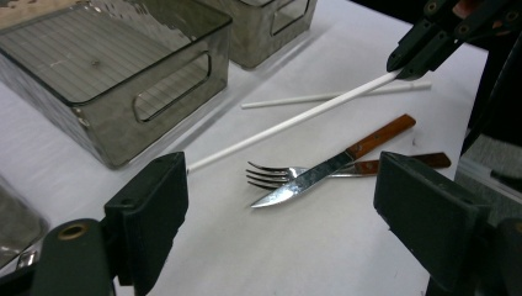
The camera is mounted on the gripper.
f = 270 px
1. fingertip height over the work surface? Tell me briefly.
I'd estimate 10.7 cm.
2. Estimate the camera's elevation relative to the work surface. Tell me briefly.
It's 20.0 cm up.
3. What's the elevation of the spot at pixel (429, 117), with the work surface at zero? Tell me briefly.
It's 0.0 cm up.
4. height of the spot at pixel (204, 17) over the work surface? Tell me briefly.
It's 6.5 cm up.
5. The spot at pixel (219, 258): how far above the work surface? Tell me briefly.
Its height is 0.0 cm.
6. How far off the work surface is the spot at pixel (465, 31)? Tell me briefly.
Its height is 12.6 cm.
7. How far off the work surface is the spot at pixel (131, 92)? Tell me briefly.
It's 6.6 cm up.
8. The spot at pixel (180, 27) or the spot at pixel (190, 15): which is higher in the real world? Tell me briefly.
The spot at pixel (190, 15) is higher.
